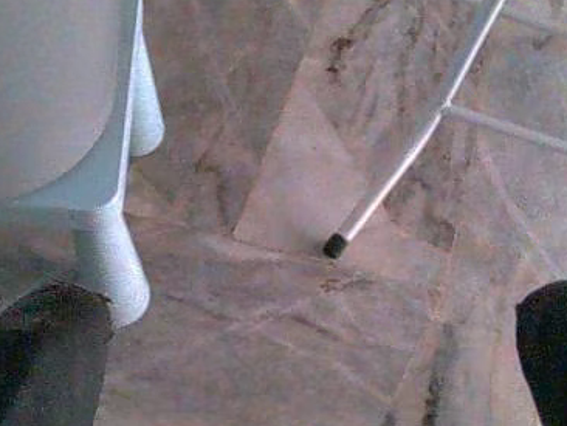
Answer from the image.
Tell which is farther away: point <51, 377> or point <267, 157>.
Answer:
Point <267, 157>
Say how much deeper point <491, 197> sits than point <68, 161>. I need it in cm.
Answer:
Around 47.2 cm
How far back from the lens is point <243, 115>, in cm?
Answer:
Around 98.7 cm
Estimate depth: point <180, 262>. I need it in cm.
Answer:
Around 86.2 cm
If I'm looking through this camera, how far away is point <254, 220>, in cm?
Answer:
Around 91.2 cm
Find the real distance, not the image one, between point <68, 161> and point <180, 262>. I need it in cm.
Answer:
Around 34.1 cm
